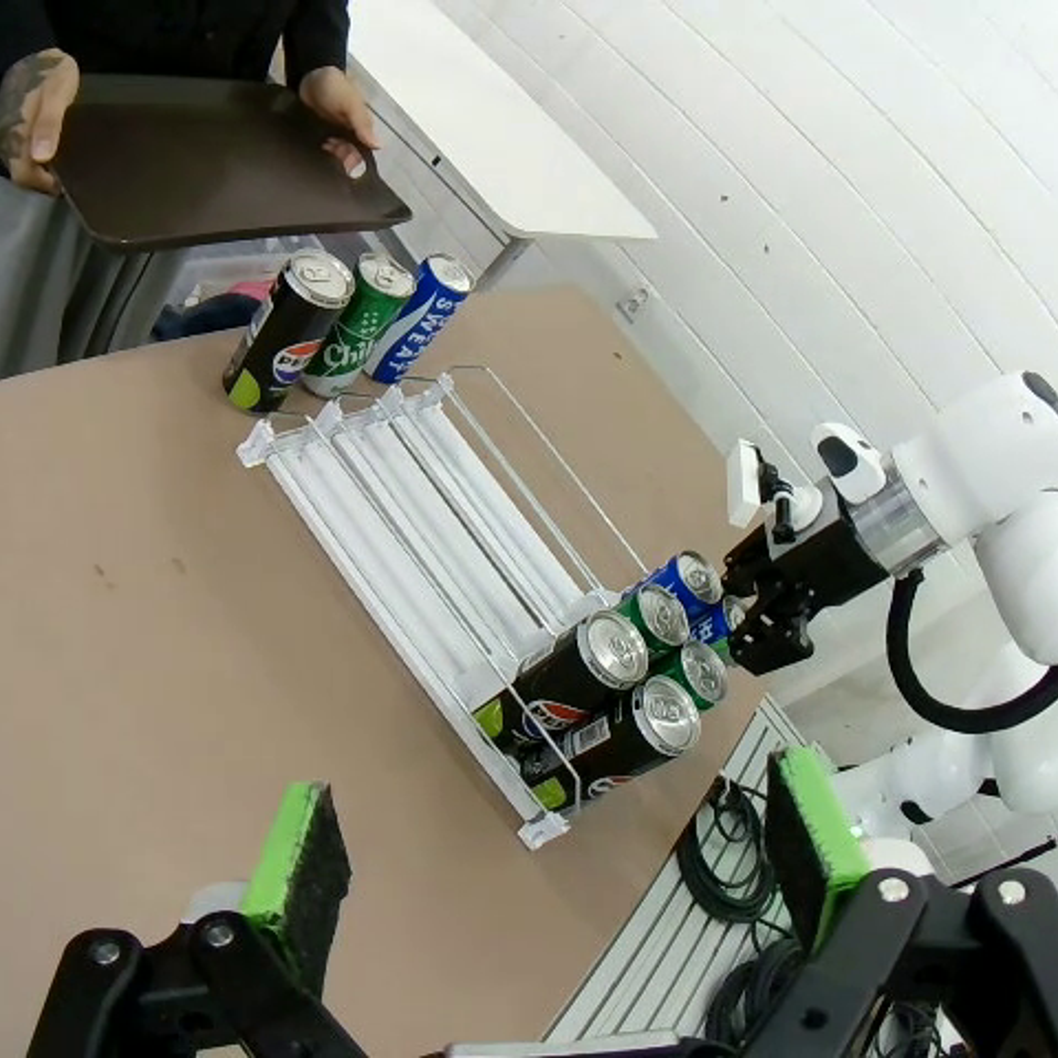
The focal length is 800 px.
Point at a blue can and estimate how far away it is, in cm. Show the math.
Location: (688, 574)
Opposite edges: (662, 567), (698, 615)
Size in pixels = sqrt((698 - 662)^2 + (615 - 567)^2) = 60 px
Real size ≈ 4.8 cm
Distance = focal length * real size / size in pixels = 800 * 4.8 / 60 = 64.0 cm
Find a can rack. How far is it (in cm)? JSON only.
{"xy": [424, 530], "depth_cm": 66.4}
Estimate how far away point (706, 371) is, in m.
2.103
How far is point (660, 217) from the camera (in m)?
2.023
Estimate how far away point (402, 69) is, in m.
1.256
